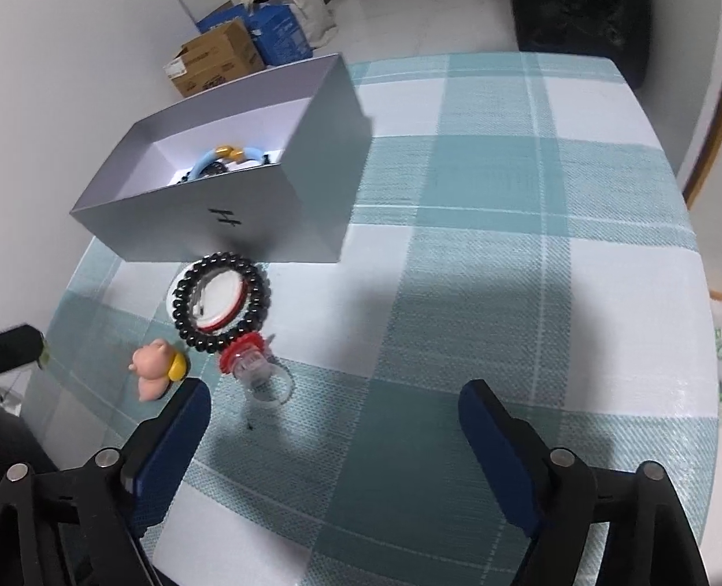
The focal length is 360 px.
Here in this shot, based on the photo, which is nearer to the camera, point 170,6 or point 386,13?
point 170,6

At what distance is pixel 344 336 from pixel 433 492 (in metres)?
0.073

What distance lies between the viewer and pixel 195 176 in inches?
8.76

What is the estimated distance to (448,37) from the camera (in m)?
1.066

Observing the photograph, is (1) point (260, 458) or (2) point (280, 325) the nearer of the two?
(1) point (260, 458)

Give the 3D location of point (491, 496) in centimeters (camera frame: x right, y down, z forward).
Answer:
(4.5, 6.9, 10.1)

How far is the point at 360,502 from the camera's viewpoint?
0.112 metres

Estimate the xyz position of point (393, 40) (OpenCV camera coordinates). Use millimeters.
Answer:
(145, -990, 1146)

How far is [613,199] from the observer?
13.7 cm

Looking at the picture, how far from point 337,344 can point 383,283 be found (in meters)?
0.033

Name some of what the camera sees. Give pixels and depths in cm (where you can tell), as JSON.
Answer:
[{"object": "black beaded bracelet", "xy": [220, 303]}, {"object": "table", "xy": [500, 231], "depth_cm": 15.0}]

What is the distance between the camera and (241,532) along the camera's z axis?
0.115m

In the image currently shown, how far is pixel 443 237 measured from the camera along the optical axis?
15.8 centimetres

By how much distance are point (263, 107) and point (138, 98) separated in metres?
1.072

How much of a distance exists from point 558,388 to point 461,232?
0.080 m

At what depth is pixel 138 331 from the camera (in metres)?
0.188

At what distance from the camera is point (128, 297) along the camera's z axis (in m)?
0.205
